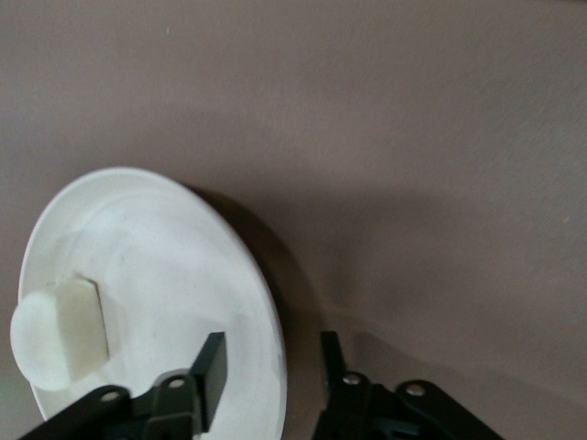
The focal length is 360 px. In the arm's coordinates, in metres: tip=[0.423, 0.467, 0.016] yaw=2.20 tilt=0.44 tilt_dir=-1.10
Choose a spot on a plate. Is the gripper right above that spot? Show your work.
Plate: at (165, 266)
Going straight down, the gripper lands at: (274, 349)
Gap right in the image ≈ -0.075 m
Gap up in the image ≈ 0.033 m
Image right, in the arm's axes = (cos(yaw), sin(yaw)) = (cos(2.20), sin(2.20)) = (-0.589, 0.808)
Image up, in the arm's axes = (-sin(yaw), cos(yaw)) = (-0.808, -0.589)
Move = gap right × image right + gap up × image up = -0.075 × (-0.589, 0.808) + 0.033 × (-0.808, -0.589) = (0.018, -0.080) m
Goal = tip + move = (0.423, 0.467) + (0.018, -0.080) = (0.441, 0.387) m
Distance to move = √(0.018² + (-0.080)²) = 0.082 m
Lined up (within 0.02 m)? 0.082 ≥ 0.02, so no
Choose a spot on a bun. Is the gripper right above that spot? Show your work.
Bun: at (60, 335)
Going straight down, the gripper lands at: (274, 349)
Gap right in the image ≈ -0.133 m
Gap up in the image ≈ -0.007 m (measured in the arm's xy plane; from this camera angle, the point appears above the landing spot)
Image right, in the arm's axes = (cos(yaw), sin(yaw)) = (cos(2.20), sin(2.20)) = (-0.589, 0.808)
Image up, in the arm's axes = (-sin(yaw), cos(yaw)) = (-0.808, -0.589)
Move = gap right × image right + gap up × image up = -0.133 × (-0.589, 0.808) + (-0.007) × (-0.808, -0.589) = (0.084, -0.103) m
Goal = tip + move = (0.423, 0.467) + (0.084, -0.103) = (0.507, 0.364) m
Distance to move = √(0.084² + (-0.103)²) = 0.133 m
Lined up (within 0.02 m)? 0.133 ≥ 0.02, so no
